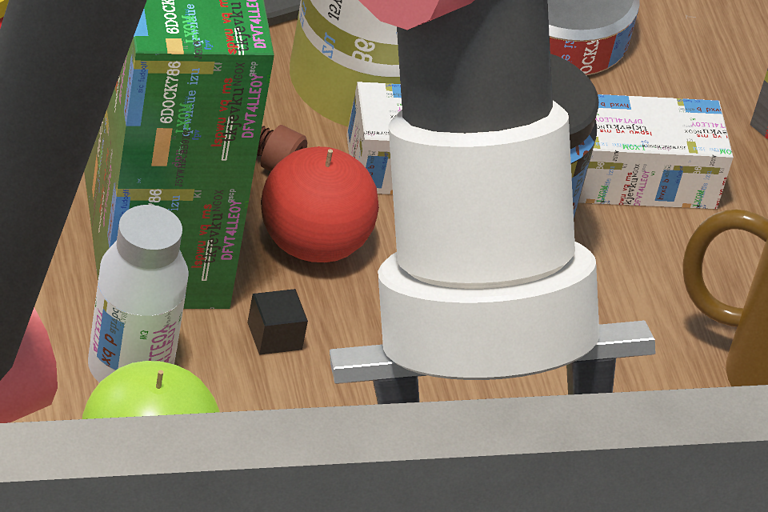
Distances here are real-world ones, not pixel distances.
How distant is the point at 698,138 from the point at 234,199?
28.1 centimetres

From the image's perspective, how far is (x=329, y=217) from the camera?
5.335 ft

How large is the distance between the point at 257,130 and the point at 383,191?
0.573ft

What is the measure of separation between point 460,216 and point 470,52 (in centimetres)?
5.3

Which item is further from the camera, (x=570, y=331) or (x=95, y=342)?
(x=95, y=342)

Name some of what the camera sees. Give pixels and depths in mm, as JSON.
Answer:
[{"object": "mug", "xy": [755, 308], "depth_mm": 1610}, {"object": "bottle", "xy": [139, 293], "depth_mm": 1532}]

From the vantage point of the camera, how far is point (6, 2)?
1.58m

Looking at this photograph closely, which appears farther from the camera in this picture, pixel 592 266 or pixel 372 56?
pixel 372 56

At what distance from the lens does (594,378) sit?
3.535ft

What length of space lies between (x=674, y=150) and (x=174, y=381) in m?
0.34

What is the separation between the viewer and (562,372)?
1.64 m

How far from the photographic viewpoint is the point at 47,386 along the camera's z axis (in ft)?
4.64

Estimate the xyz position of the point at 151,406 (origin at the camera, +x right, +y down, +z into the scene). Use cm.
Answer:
(-10.7, 6.9, 149.6)

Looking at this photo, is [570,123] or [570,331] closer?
[570,331]

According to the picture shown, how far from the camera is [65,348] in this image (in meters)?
1.59

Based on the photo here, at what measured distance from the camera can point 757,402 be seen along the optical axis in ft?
2.91

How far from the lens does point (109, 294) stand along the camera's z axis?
1540 millimetres

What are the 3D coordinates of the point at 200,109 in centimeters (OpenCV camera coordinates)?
(-8.7, -6.9, 152.9)
